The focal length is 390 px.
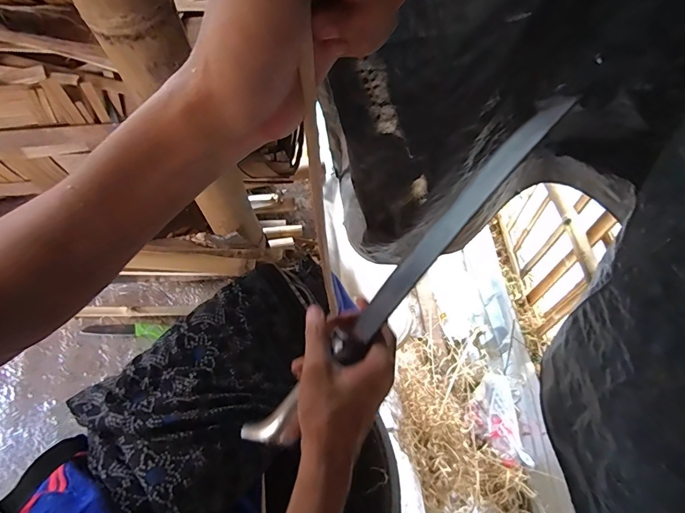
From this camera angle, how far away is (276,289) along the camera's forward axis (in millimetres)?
572

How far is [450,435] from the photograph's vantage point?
101.0cm

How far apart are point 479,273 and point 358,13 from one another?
49.56 inches

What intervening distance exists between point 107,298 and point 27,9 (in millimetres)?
425

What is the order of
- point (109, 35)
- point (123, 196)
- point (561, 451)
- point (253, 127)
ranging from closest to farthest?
point (253, 127) → point (123, 196) → point (109, 35) → point (561, 451)

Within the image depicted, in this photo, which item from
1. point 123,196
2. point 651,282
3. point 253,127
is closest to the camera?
point 253,127

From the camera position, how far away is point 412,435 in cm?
100.1

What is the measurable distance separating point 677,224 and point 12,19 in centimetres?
86.8

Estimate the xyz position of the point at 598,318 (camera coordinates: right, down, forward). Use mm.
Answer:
(348, 85, 534)

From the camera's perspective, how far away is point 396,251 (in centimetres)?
100.4

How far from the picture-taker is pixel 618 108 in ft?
2.206

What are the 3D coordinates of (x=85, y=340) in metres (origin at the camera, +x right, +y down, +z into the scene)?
(-0.415, 0.135, 0.636)

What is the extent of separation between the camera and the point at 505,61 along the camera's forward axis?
1.669 ft

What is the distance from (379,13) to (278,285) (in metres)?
0.457

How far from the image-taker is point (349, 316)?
353mm

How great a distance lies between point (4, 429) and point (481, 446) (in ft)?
3.260

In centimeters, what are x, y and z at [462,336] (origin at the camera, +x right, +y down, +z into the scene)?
(36.8, 24.5, 120.9)

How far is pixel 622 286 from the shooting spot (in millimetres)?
486

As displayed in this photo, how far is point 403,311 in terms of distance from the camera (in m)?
1.038

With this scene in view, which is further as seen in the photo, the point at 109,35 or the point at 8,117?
the point at 8,117

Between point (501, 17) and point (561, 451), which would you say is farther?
point (561, 451)

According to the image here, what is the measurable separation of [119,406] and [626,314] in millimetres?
610
